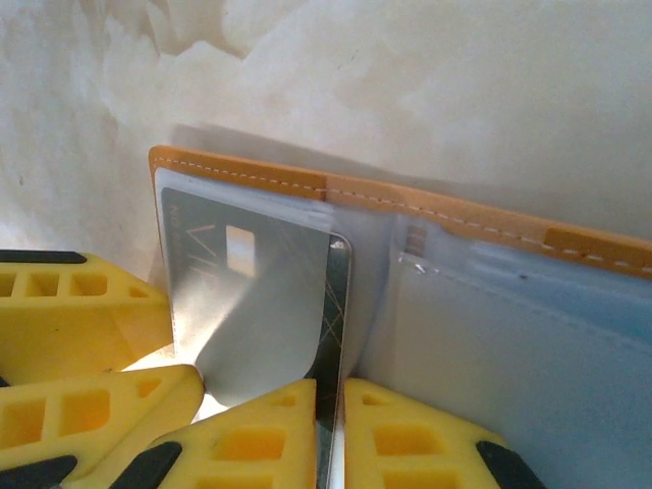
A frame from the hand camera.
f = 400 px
Q1. does the point at (x=529, y=312) sit further than 4cm away from the lens
A1. yep

Q2. Depth reading at the point at (x=549, y=192)? Use cm. Roughly is fine.
A2. Looks like 6cm.

Q3. Which one is farther, camera-wise: the point at (x=170, y=278) or the point at (x=543, y=139)?
A3. That would be the point at (x=170, y=278).

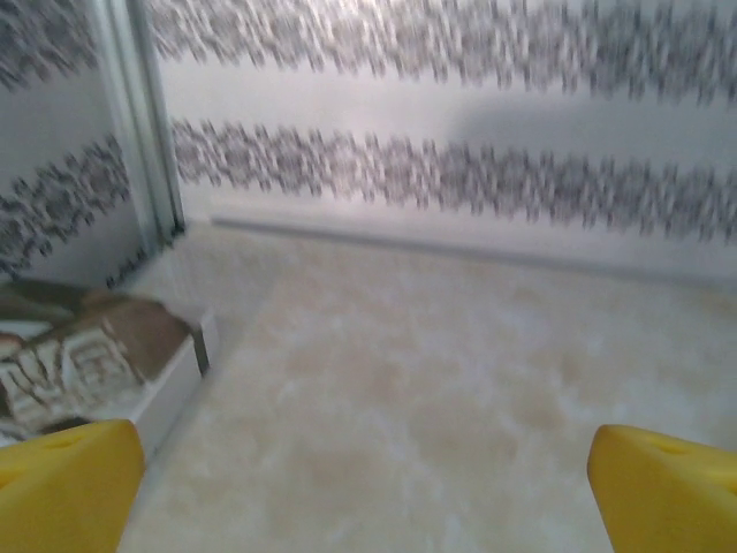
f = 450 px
Q4. does the point at (x=381, y=269) sit further than 72cm away from the lens
A4. nope

Q5. Depth reading at the point at (x=648, y=317)? Use cm. Roughly is fine.
A5. Looks like 42cm.

Q6. Which one is farther, camera-wise: the point at (x=719, y=455) or the point at (x=161, y=43)?
A6. That would be the point at (x=161, y=43).

